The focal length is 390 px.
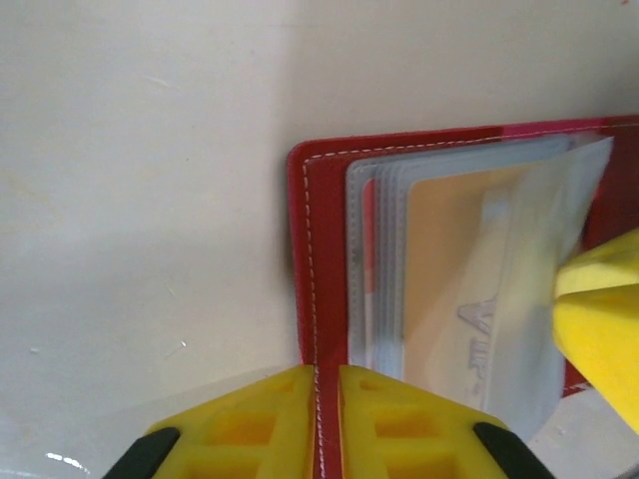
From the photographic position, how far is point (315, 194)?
0.084 meters

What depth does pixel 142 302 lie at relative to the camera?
8.0 centimetres

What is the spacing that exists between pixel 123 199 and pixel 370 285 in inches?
2.25

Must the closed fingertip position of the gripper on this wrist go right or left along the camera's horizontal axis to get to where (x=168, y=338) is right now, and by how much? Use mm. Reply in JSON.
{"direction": "left", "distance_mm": 34}

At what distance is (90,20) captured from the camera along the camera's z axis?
0.063 metres

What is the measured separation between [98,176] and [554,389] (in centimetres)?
16.2

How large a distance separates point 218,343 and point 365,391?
1.39 inches

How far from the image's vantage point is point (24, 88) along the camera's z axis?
0.062 metres

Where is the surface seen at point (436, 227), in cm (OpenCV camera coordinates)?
(2.9, -0.3, 9.7)

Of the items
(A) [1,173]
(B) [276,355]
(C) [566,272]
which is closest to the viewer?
(A) [1,173]

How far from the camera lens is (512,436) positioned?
0.196 ft

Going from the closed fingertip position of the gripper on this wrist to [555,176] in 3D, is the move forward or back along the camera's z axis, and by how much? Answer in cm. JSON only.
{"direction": "forward", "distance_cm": 1.9}

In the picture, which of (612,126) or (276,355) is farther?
(612,126)

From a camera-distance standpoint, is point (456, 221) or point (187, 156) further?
point (456, 221)

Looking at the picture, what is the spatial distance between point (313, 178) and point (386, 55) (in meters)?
0.032

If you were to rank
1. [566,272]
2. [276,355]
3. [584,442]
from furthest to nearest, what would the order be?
[584,442] → [566,272] → [276,355]

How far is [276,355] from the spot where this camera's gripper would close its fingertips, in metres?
0.014

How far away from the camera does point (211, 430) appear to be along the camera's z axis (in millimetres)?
65

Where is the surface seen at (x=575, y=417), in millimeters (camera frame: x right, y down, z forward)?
(113, 79, 171)

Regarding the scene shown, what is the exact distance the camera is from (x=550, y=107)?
11.0 centimetres

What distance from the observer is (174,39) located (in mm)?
69

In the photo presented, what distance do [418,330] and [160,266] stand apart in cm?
6.7

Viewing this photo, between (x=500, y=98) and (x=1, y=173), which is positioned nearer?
(x=1, y=173)

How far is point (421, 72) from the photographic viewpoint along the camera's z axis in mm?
90

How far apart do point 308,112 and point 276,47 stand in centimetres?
1.4

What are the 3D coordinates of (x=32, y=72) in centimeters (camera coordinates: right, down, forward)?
(-4.6, -2.7, 6.2)

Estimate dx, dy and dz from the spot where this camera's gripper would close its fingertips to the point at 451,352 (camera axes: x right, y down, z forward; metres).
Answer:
(0.036, -0.002, 0.019)
